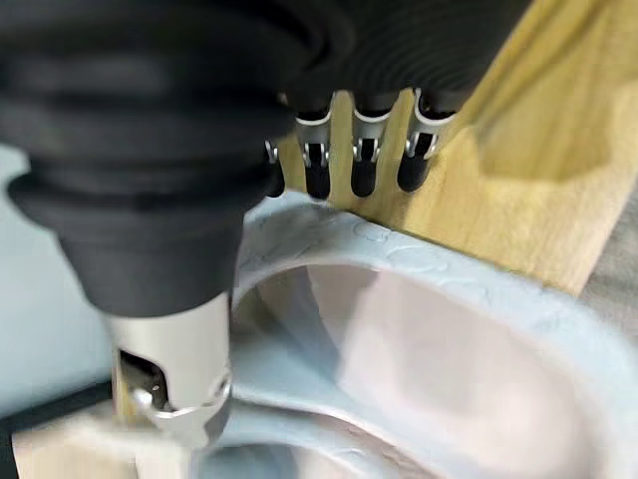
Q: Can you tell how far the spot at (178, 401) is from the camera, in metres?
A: 0.071 m
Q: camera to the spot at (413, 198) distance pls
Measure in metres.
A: 0.166 m
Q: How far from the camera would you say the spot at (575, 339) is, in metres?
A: 0.135 m
